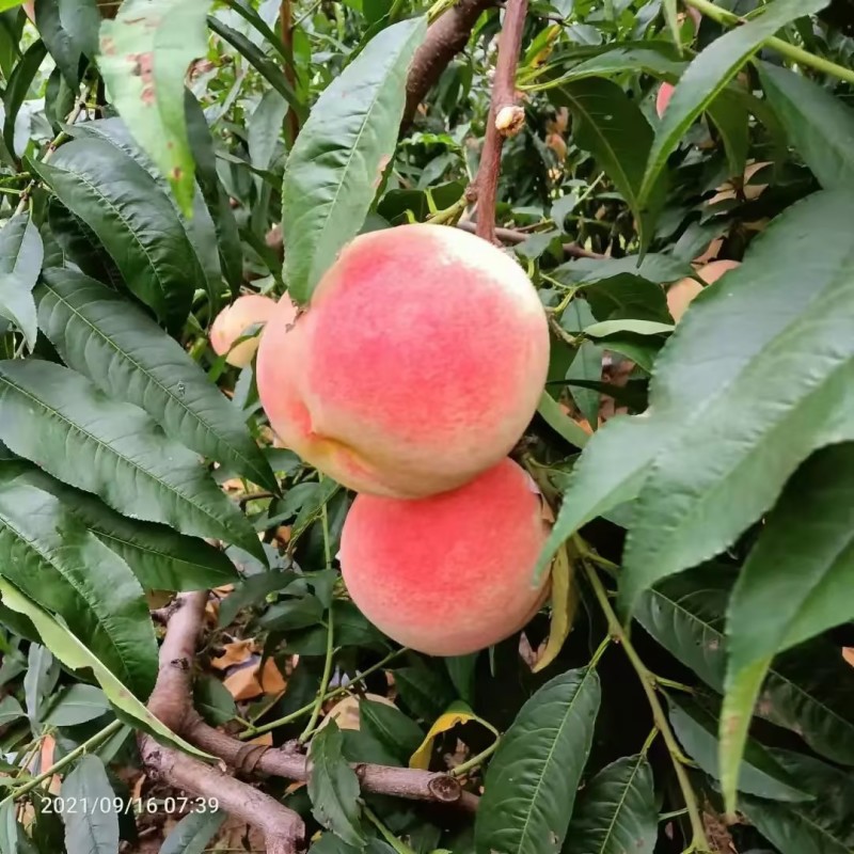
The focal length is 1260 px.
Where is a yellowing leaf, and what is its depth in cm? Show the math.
Position in the image: (559, 605)
Opposite edges: (547, 666), (570, 540)
Size in the image = sqrt((570 - 547)**2 + (666 - 540)**2) = 128 px
Actual size ~ 4.2 cm
Distance = focal length * actual size / size in the image = 1260 * 4.2 / 128 = 41.3 cm
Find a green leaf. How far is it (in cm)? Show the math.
Position in the image: (344, 154)
Opposite edges: (288, 290), (401, 21)
Size in the image = sqrt((401 - 288)**2 + (290 - 21)**2) = 292 px
Actual size ~ 7.8 cm
Distance = focal length * actual size / size in the image = 1260 * 7.8 / 292 = 33.7 cm
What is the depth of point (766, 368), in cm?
28.1
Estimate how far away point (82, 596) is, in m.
0.372
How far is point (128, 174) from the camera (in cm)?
42.4
